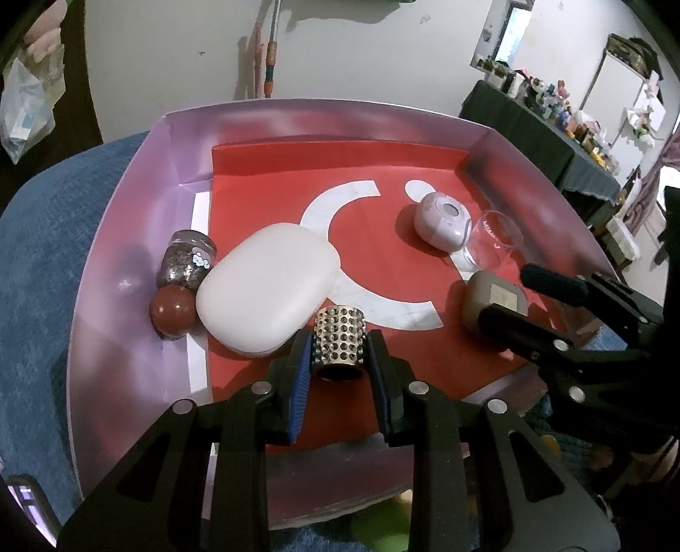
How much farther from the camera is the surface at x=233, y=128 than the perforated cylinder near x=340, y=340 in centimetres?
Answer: 5.8 cm
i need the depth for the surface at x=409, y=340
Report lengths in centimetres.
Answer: 14.1 cm
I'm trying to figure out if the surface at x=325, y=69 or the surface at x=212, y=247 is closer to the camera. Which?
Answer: the surface at x=212, y=247
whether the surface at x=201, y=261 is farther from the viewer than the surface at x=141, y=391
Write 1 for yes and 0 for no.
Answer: 1
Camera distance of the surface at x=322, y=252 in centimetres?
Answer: 14.0 cm
